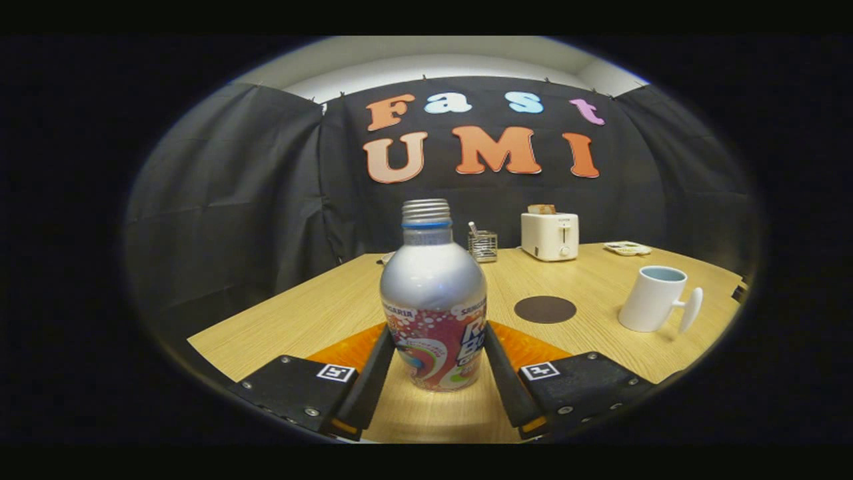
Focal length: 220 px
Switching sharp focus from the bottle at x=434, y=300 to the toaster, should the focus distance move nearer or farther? farther
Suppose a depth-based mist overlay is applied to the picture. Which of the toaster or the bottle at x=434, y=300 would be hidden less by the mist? the bottle
